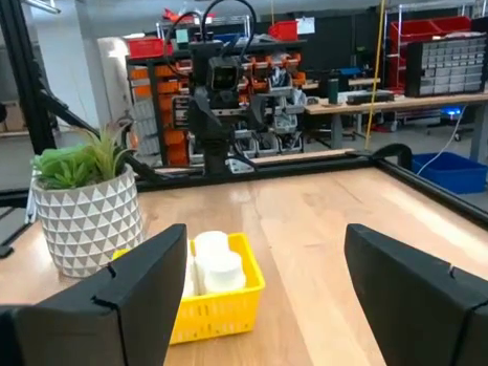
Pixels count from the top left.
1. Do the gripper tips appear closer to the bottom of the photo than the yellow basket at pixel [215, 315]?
No.
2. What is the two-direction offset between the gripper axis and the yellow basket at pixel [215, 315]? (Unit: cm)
You'd move 2.6 centimeters left and 16.6 centimeters down.
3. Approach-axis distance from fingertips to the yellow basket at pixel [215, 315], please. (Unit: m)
Roughly 0.147 meters ahead of the tips.
